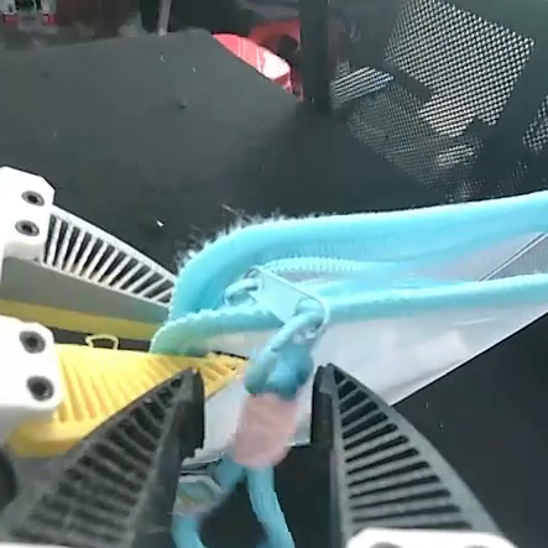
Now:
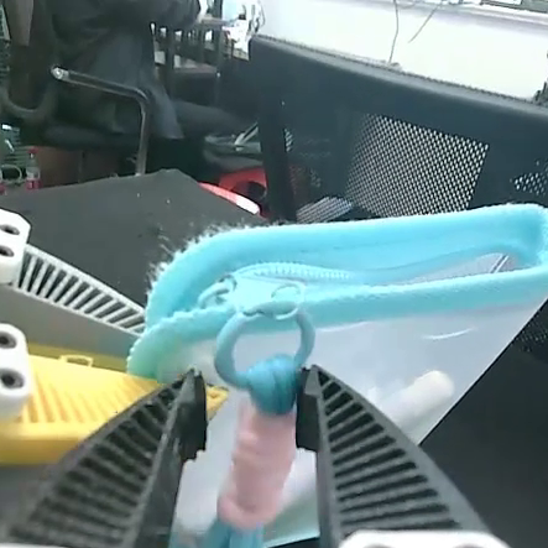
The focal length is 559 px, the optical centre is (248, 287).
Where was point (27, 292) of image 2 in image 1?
[53, 265]
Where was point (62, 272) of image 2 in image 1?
[87, 235]
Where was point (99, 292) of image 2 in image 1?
[125, 256]
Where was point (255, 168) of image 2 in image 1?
[291, 20]
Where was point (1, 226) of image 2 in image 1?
[25, 194]
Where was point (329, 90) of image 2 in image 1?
out of view
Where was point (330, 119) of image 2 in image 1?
out of view
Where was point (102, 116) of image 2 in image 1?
out of view
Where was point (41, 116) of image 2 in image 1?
out of view
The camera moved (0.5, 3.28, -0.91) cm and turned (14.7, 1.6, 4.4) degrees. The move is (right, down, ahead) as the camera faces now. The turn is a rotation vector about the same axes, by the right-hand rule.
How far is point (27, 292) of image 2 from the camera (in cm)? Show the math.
Same point in image 1: (53, 265)
Lens distortion: small
Without the rotation = (53, 265) rotated by (-14.7, -1.6, -4.4) degrees = (34, 427)
Parallax in y = 427 - 292 = 135 px
Pixels from centre = 427 - 287 = 140 px
Depth = (focal length * move down - pixels from centre * move ahead) / parallax = (559 * 3.28 - 140 * (-0.91)) / 135 = (1833.52 - (-127.4)) / 135 = 1960.92 / 135 = 14.5 cm
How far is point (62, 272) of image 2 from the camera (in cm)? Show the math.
Same point in image 1: (87, 235)
Lens distortion: small
Without the rotation = (87, 235) rotated by (-14.7, -1.6, -4.4) degrees = (70, 393)
Parallax in y = 393 - 272 = 121 px
Pixels from centre = 393 - 287 = 106 px
Depth = (focal length * move down - pixels from centre * move ahead) / parallax = (559 * 3.28 - 106 * (-0.91)) / 121 = (1833.52 - (-96.46)) / 121 = 1929.98 / 121 = 16.0 cm
